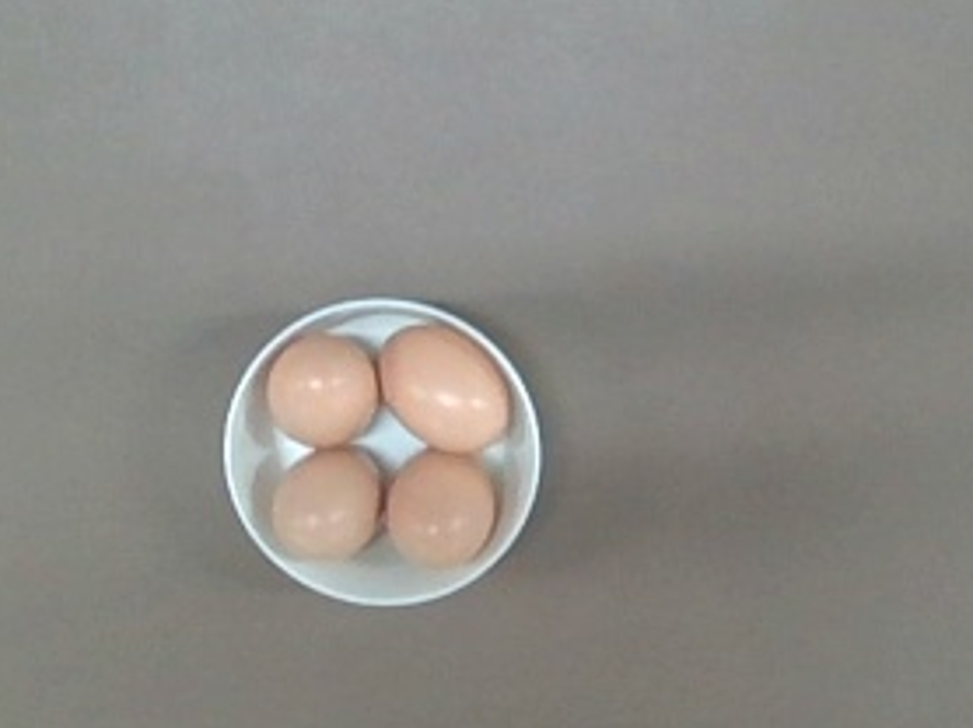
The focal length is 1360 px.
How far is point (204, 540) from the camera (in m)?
0.566
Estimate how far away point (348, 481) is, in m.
0.515
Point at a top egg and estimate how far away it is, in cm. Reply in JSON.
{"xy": [323, 393], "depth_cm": 50.3}
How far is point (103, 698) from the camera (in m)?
0.579
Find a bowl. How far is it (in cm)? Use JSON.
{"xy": [379, 575], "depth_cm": 52.4}
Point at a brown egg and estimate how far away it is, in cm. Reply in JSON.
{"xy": [439, 376], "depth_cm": 51.2}
